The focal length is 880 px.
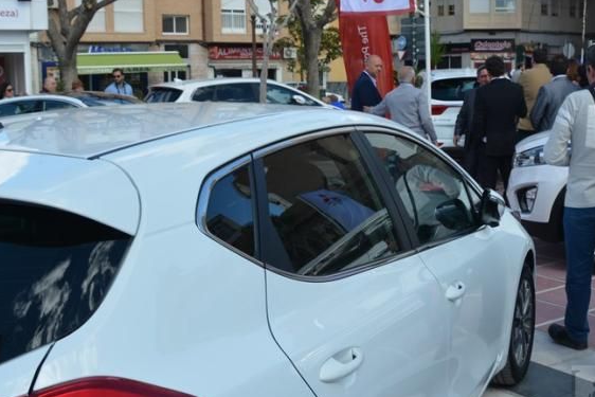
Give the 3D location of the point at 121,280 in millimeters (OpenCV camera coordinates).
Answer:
(-382, 177, 1954)

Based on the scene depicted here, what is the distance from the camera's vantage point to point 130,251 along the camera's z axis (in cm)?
201

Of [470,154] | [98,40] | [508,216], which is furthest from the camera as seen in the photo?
[98,40]

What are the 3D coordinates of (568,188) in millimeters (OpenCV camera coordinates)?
(1588, -56, 5097)

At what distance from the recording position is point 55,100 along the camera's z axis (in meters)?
14.4

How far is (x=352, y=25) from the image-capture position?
11709 millimetres

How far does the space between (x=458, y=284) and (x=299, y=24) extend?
3391 cm

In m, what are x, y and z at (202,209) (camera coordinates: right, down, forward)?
(-0.24, 0.03, 2.26)

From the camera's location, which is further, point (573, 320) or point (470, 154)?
point (470, 154)

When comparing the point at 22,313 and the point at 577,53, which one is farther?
the point at 577,53

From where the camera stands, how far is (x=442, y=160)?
411cm

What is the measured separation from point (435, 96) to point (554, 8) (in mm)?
41904

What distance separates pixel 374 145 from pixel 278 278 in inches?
43.7

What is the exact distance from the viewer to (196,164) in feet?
7.68

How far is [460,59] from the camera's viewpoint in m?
54.0

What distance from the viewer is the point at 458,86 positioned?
53.7ft

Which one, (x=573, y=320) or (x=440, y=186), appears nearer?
(x=440, y=186)

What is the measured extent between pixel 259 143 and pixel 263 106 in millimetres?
609

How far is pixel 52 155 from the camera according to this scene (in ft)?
7.49

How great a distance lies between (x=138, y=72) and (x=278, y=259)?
42.1 metres

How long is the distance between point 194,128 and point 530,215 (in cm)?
540

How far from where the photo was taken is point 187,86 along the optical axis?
13.9 metres

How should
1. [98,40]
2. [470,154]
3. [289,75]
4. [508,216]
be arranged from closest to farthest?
[508,216] < [470,154] < [98,40] < [289,75]
